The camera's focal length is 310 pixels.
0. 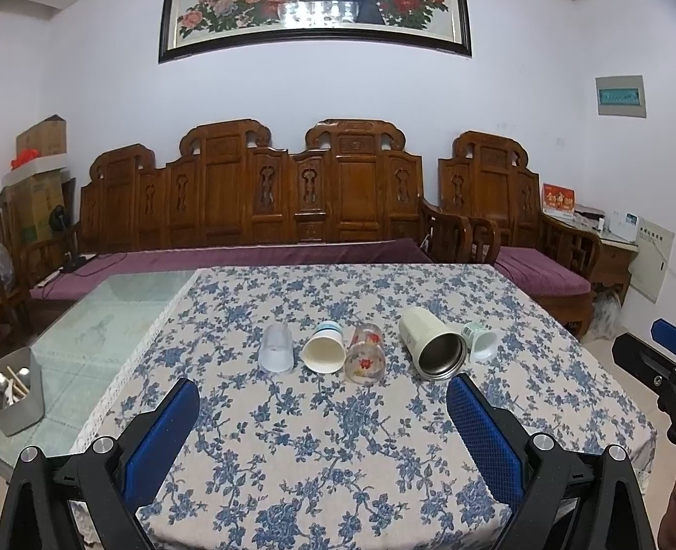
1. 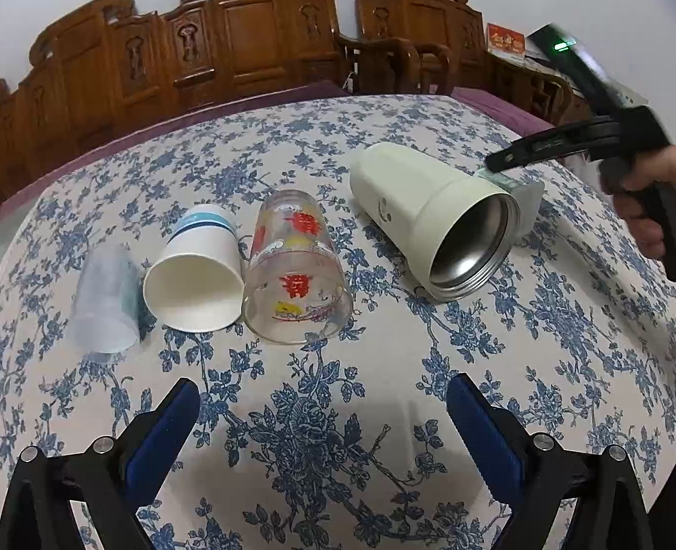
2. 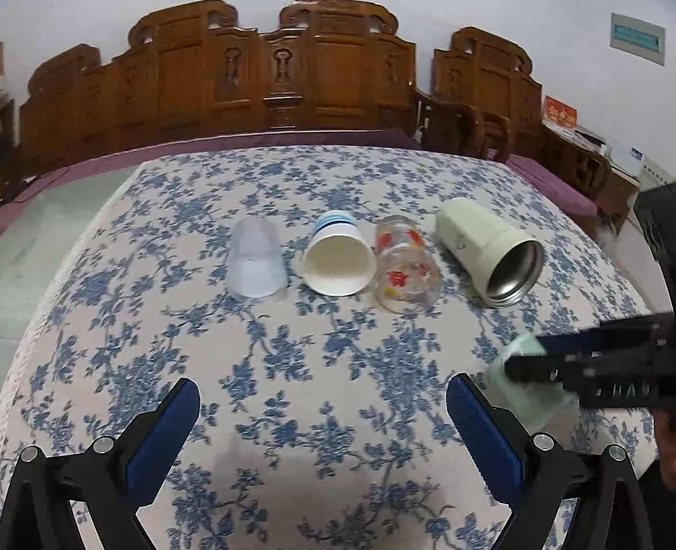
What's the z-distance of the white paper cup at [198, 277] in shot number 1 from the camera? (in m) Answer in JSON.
{"result_m": 0.18}

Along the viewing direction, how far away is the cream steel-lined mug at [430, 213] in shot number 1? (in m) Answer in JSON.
{"result_m": 0.18}

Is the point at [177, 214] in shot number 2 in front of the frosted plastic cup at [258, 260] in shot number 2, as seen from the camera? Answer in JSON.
{"result": false}

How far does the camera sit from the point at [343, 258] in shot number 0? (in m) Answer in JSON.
{"result_m": 1.35}

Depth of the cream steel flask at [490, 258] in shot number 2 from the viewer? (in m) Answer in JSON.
{"result_m": 0.28}

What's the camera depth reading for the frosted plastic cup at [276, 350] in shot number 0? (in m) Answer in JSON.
{"result_m": 0.48}

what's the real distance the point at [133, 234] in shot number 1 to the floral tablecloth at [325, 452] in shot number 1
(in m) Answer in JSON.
{"result_m": 0.30}

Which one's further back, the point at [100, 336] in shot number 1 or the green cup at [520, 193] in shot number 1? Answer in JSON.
{"result": "green cup at [520, 193] in shot number 1"}

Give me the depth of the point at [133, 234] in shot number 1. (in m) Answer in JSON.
{"result_m": 0.28}

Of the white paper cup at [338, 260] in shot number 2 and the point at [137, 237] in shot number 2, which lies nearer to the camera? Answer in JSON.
{"result": "white paper cup at [338, 260] in shot number 2"}

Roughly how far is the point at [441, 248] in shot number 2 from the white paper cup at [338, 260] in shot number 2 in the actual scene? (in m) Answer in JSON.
{"result_m": 0.18}

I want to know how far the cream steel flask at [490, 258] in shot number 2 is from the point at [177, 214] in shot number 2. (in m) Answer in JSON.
{"result_m": 0.43}

